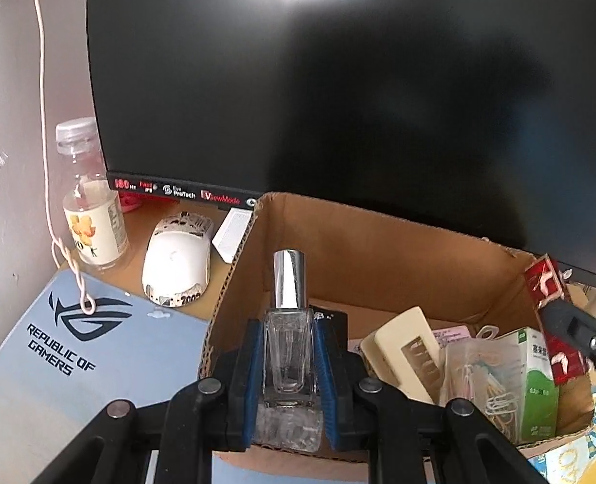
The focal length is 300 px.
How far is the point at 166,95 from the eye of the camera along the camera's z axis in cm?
16.1

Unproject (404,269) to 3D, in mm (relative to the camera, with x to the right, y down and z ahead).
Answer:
(84, 21, 227)

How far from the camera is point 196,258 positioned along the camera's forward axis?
0.26 meters

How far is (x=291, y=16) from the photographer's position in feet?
0.41

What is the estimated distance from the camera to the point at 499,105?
0.457ft

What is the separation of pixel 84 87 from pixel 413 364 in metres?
0.40

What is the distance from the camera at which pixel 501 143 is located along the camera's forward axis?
0.16m

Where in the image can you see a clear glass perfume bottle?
[289,347]

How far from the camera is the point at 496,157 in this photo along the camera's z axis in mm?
164

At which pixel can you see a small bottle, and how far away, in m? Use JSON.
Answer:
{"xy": [91, 205], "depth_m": 0.210}

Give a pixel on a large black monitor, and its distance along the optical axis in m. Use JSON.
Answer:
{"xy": [367, 79], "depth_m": 0.146}

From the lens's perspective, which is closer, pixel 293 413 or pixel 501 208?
pixel 293 413

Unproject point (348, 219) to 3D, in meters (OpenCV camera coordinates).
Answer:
(0.035, -0.015, 0.204)

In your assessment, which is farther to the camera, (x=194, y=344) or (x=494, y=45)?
(x=194, y=344)

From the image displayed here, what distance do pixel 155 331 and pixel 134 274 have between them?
7.2 centimetres

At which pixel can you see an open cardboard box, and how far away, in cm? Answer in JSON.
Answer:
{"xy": [381, 249], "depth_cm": 21.7}

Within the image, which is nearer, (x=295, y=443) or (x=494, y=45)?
(x=295, y=443)

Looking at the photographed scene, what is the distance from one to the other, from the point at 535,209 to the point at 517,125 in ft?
0.26

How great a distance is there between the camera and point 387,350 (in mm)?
152

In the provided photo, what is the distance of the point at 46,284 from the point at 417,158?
372 millimetres

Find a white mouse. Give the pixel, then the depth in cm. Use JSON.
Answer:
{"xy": [177, 264], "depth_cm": 24.4}

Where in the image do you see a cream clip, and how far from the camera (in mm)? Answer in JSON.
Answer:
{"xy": [411, 352], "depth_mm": 154}

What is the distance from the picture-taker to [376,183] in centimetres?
19.3
